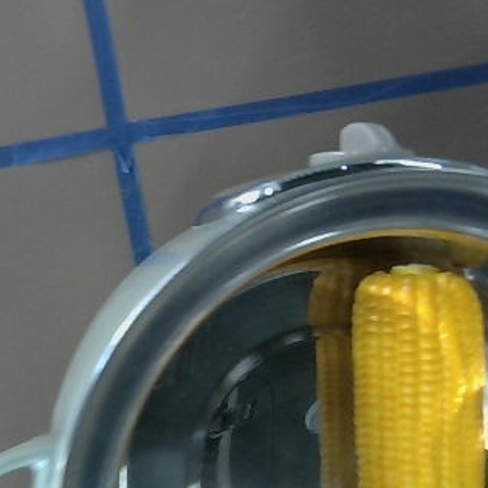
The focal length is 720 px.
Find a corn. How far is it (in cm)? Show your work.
Location: (419, 340)
Edges: (358, 474), (484, 474)
Size in the image = 484 - 358 = 126 px
Physical size ≈ 4.7 cm
Depth = focal length * physical size / size in the image = 720 * 4.7 / 126 = 26.9 cm
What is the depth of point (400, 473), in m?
0.27
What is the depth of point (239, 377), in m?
0.31
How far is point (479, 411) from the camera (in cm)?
27.3
